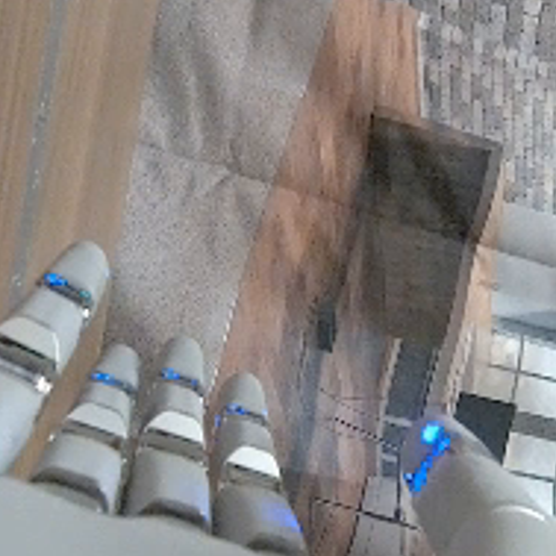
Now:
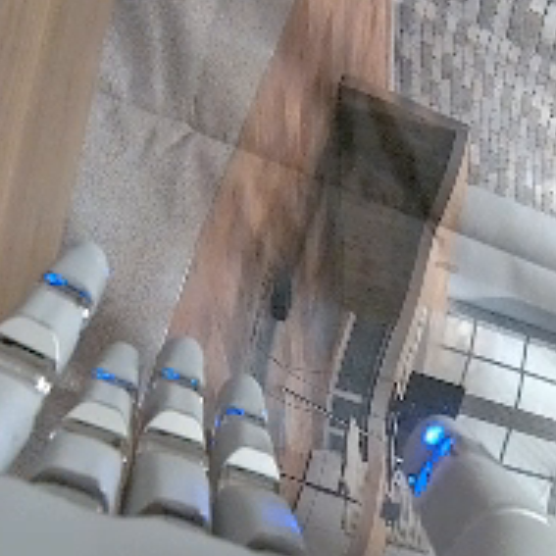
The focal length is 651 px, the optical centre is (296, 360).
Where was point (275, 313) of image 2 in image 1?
[320, 344]
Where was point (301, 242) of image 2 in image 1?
[342, 272]
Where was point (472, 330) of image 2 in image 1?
[519, 347]
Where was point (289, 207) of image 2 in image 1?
[328, 239]
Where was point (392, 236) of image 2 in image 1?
[432, 259]
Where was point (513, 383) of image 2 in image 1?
out of view
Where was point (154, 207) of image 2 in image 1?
[197, 250]
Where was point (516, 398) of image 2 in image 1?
out of view
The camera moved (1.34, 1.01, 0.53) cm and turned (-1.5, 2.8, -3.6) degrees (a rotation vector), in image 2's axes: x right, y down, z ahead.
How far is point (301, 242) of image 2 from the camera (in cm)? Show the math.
In image 1: (342, 272)
Lens distortion: small, but non-square pixels can throw off triangulation
Depth ≈ 56.4 cm
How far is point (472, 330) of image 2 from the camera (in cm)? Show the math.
In image 1: (519, 347)
Lens distortion: small
Corrected for the turn = (519, 347) rotated by (1.5, -2.8, 3.6) degrees = (485, 343)
Parallax in x = 485 - 472 = 13 px
Pixels from centre = 485 - 296 = 189 px
Depth = (focal length × move right - pixels from centre × move ahead) / parallax = (651 × 1.34 - 189 × 0.53) / 13 = (872.34 - 100.17) / 13 = 772.17 / 13 = 59.4 cm
